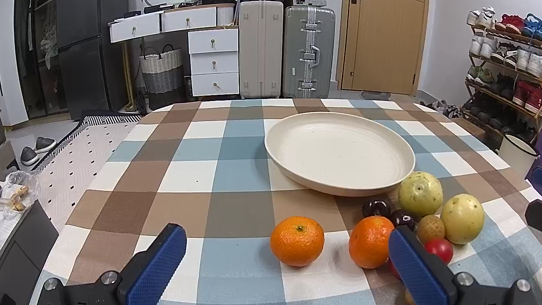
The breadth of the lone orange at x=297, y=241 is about 4.1 cm.
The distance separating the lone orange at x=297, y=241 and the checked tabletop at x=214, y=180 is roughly 14.4 cm.
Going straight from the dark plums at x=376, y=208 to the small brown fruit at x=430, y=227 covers 5.5 cm.
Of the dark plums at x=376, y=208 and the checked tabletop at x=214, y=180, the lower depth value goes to the dark plums.
